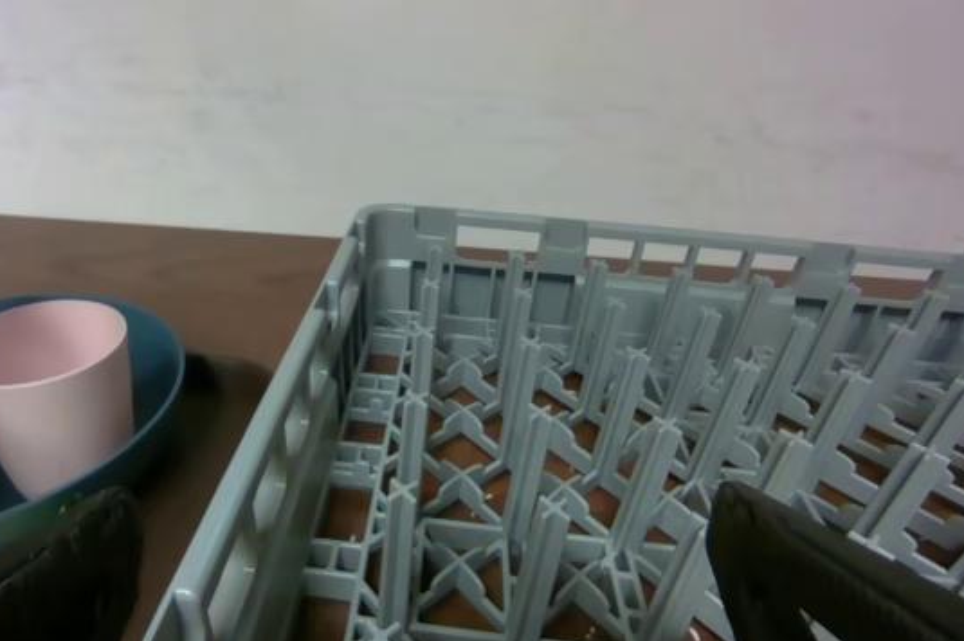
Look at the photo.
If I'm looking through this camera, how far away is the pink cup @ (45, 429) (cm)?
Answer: 25.4
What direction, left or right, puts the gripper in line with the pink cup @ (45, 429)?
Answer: left
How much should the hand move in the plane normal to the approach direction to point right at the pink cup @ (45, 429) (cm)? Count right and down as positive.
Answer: [-16.0, 7.7]
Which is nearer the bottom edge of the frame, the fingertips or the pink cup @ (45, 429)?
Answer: the fingertips
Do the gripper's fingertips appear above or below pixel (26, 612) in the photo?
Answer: above
